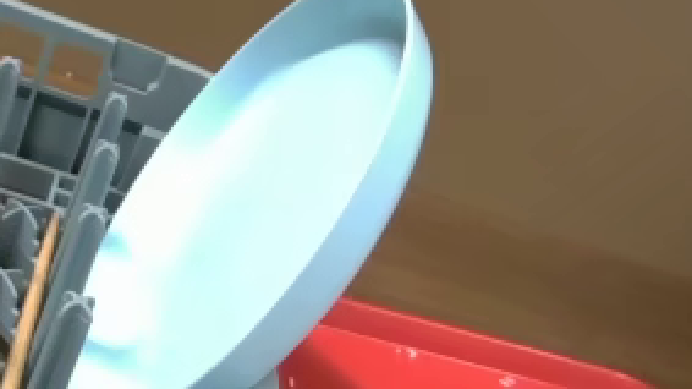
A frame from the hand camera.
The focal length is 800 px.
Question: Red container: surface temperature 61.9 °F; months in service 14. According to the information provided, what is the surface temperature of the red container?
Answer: 61.9 °F

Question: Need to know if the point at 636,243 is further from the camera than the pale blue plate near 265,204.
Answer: Yes.

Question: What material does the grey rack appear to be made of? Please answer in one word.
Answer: Plastic

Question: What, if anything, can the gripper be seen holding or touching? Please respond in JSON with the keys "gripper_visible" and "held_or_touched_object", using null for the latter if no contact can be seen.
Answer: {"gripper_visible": false, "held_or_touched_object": null}

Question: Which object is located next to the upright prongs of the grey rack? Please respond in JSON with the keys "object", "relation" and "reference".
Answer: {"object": "light blue plate", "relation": "next to", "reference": "upright prongs of the grey rack"}

